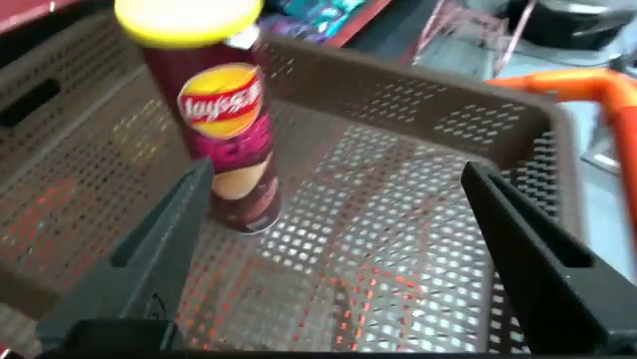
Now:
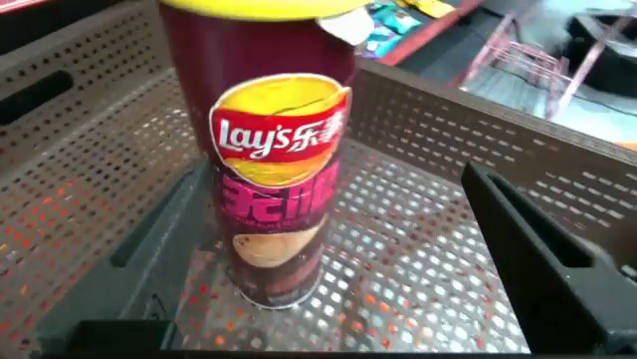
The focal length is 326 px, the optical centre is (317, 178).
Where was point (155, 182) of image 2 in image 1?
[147, 162]
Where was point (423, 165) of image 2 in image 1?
[365, 120]
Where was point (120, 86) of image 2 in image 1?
[100, 87]
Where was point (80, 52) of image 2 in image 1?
[62, 61]
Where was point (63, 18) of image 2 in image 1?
[42, 33]
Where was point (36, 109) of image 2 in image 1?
[33, 113]
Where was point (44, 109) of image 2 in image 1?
[39, 113]
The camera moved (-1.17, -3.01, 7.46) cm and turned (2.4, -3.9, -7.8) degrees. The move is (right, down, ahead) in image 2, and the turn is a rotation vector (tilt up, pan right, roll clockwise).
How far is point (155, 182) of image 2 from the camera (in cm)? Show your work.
Same point in image 1: (147, 162)
Lens distortion: small
Corrected for the turn = (147, 162) rotated by (-2.4, 3.9, 7.8) degrees = (177, 155)
Shift in y = 155 - 182 = -27 px
Pixels from centre = 155 - 178 = -23 px
Depth = (focal length · move down - pixels from centre · move ahead) / shift = (326 · (-3.01) - (-23) · 7.46) / (-27) = (-981.26 - (-171.58)) / (-27) = -809.68 / (-27) = 30.0 cm
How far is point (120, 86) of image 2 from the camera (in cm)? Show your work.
Same point in image 1: (100, 87)
Lens distortion: small
Corrected for the turn = (100, 87) rotated by (-2.4, 3.9, 7.8) degrees = (145, 79)
Shift in x = 145 - 120 = 25 px
Pixels from centre = 145 - 317 = -172 px
Depth = (focal length · move right - pixels from centre · move ahead) / shift = (326 · (-1.17) - (-172) · 7.46) / 25 = (-381.42 - (-1283.12)) / 25 = 901.7 / 25 = 36.1 cm
